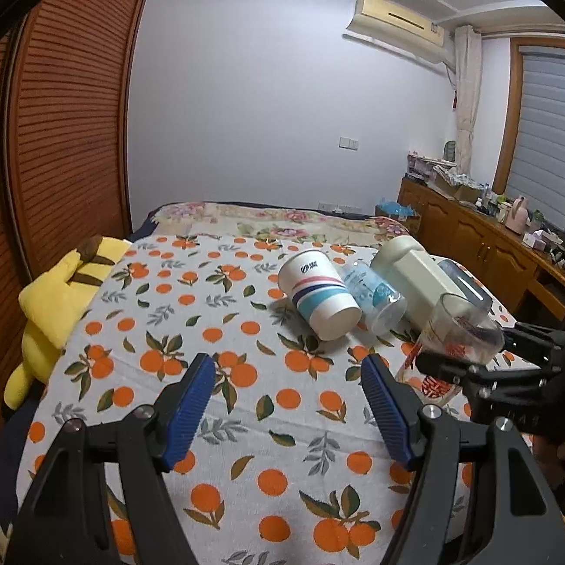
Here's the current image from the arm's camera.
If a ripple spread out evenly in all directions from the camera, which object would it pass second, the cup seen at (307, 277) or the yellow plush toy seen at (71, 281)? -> the yellow plush toy
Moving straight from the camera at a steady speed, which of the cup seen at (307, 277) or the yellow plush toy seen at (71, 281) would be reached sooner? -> the cup
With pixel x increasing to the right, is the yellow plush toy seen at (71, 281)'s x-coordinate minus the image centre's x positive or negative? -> negative
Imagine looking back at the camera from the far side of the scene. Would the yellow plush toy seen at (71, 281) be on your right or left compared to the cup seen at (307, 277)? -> right
